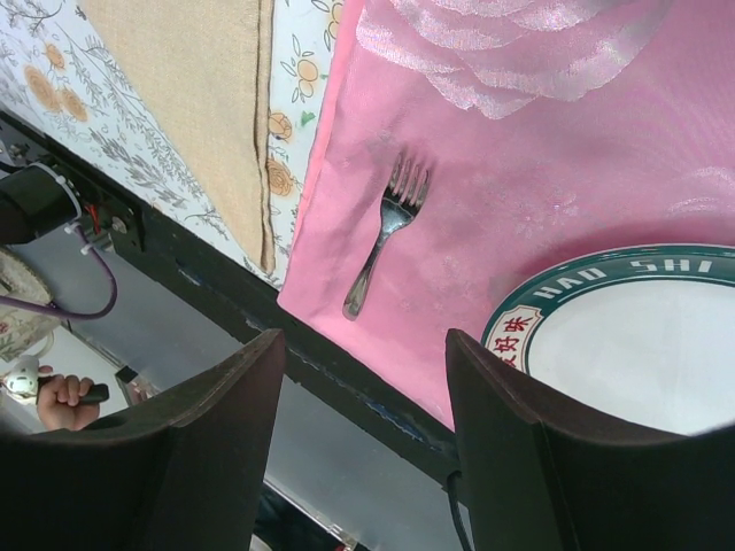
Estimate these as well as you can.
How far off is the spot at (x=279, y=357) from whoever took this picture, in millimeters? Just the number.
141
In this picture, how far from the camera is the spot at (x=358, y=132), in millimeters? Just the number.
231
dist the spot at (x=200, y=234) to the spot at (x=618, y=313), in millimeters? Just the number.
330
